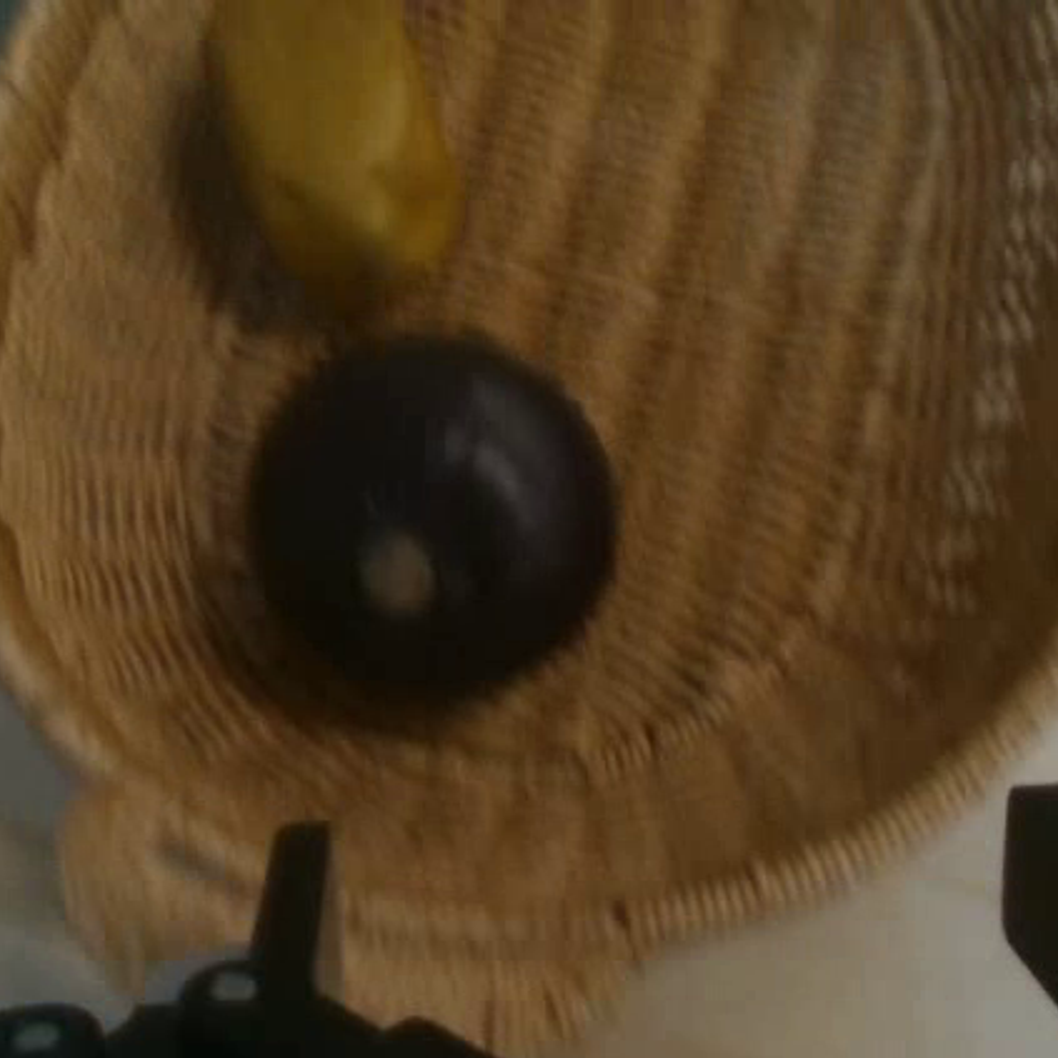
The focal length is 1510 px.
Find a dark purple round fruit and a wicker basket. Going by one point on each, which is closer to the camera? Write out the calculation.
Dark purple round fruit: at (431, 486), depth ≈ 30.2 cm
Wicker basket: at (926, 493), depth ≈ 33.4 cm
Depths: 30.2 < 33.4
Answer: dark purple round fruit
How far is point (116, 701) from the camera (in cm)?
33.6
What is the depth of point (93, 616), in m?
0.35
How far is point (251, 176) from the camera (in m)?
0.36
